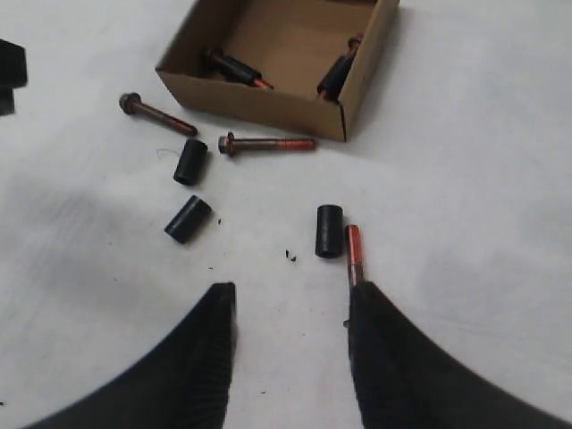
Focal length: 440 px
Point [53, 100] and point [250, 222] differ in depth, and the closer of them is point [250, 222].
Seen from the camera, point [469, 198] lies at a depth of 0.295 meters.
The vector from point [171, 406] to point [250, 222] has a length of 0.249 meters.
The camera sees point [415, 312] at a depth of 0.269 meters.
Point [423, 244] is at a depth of 0.287 meters.
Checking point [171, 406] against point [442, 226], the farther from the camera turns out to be point [442, 226].
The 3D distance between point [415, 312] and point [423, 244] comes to 0.045 meters.
